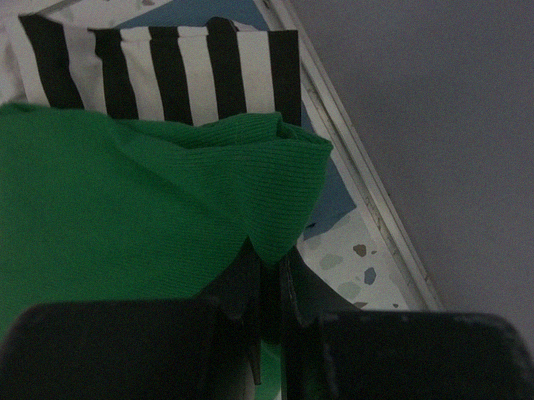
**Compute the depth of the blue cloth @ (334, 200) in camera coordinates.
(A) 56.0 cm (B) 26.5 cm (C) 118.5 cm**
B

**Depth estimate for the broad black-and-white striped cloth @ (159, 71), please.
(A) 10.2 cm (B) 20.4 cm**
B

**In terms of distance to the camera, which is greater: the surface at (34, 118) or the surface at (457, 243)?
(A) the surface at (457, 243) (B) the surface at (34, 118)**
A

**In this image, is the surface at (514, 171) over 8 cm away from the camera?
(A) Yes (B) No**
A

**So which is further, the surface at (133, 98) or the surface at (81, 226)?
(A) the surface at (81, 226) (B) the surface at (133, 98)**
B

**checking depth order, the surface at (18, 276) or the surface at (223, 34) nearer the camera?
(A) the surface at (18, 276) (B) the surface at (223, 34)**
A

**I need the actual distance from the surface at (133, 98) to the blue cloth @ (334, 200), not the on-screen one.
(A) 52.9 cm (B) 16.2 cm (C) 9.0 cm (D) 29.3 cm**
B

